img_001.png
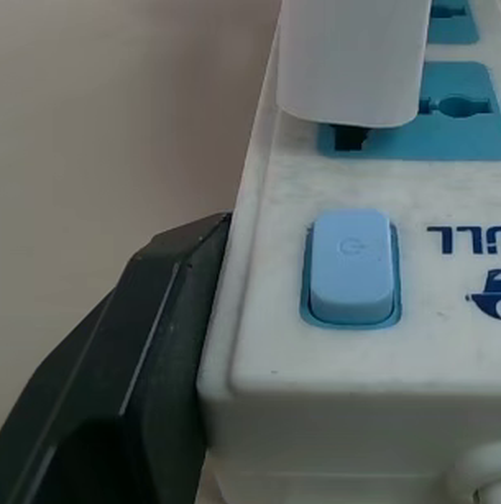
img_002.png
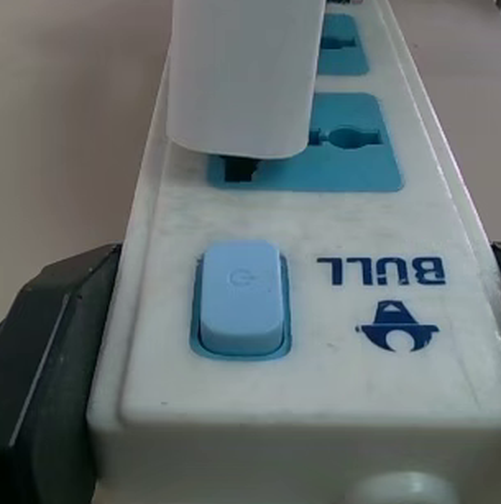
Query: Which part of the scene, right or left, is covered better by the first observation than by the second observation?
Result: left
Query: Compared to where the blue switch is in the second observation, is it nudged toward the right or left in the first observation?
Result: right
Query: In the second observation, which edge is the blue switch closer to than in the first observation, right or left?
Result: left
